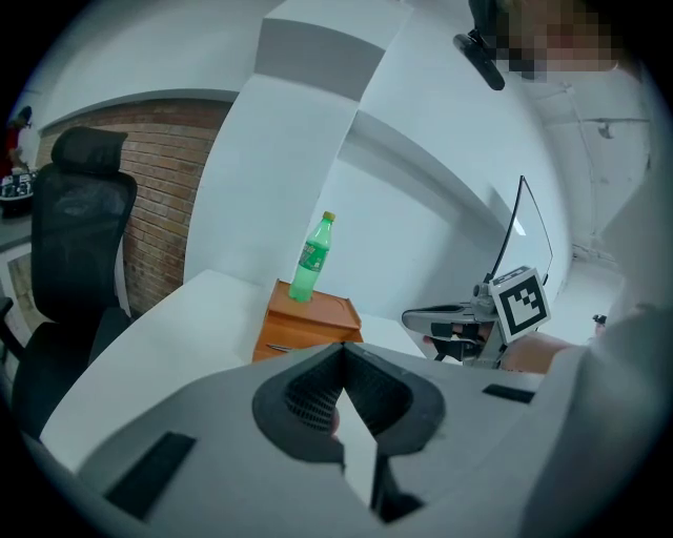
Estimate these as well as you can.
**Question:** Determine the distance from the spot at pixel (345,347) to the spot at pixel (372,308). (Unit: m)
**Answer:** ~0.812 meters

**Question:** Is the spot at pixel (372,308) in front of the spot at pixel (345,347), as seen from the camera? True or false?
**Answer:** false

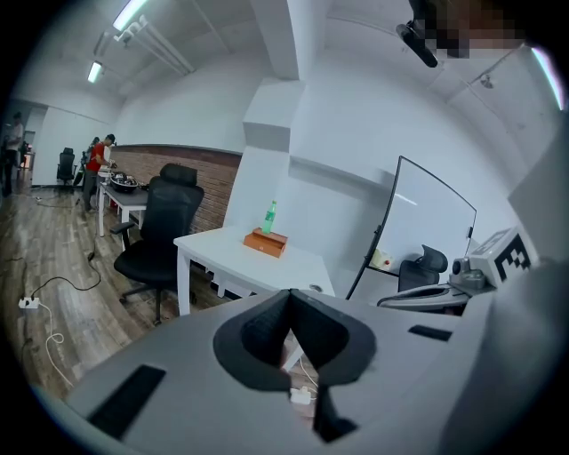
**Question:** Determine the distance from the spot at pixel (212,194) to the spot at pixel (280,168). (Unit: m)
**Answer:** ~0.863 meters

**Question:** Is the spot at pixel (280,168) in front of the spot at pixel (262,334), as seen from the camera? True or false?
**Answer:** false

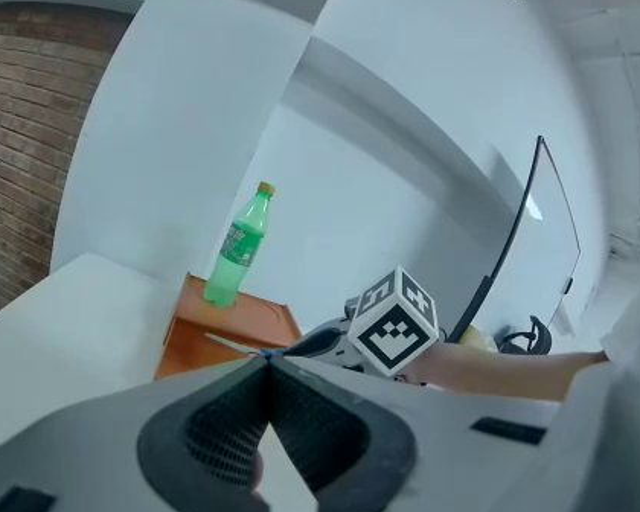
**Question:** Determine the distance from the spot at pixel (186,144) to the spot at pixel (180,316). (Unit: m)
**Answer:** ~0.360 meters

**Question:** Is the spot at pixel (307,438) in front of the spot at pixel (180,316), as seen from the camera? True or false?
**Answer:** true

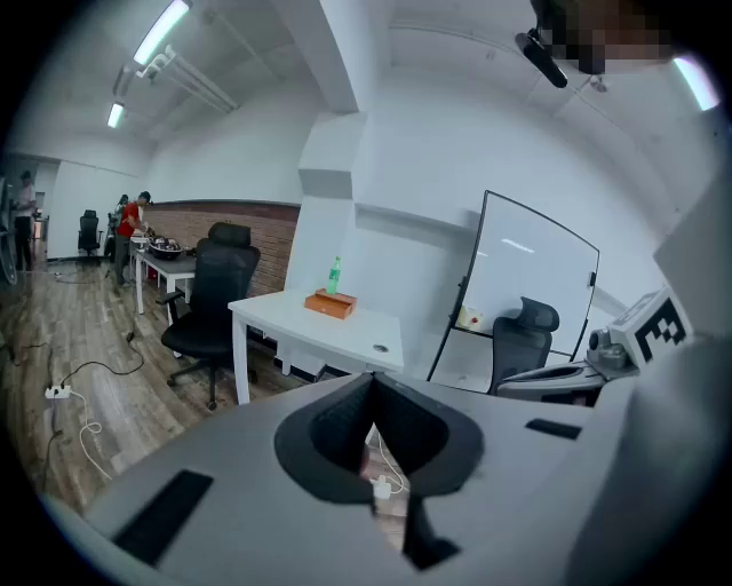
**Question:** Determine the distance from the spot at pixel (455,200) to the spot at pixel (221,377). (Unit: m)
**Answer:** ~2.175 meters

